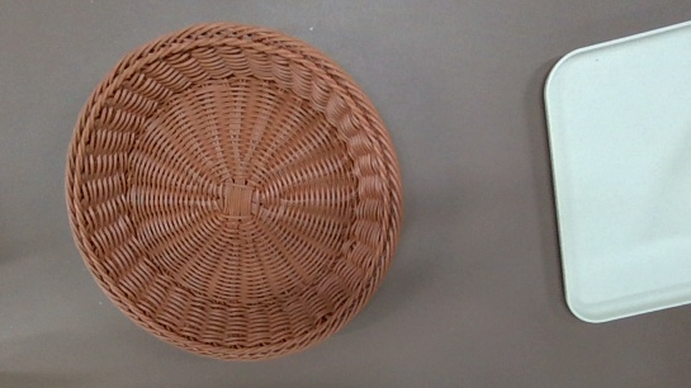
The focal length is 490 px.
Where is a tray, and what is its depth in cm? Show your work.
Position in the image: (633, 185)
Opposite edges: (633, 35), (662, 309)
Size in the image = sqrt((662 - 633)^2 + (309 - 35)^2) = 276 px
Physical size: about 26.7 cm
Depth = focal length * physical size / size in the image = 490 * 26.7 / 276 = 47.4 cm
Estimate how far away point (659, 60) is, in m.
0.436
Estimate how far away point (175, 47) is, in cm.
38.5
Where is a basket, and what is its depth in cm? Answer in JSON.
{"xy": [235, 190], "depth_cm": 45.7}
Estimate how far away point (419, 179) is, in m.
0.470
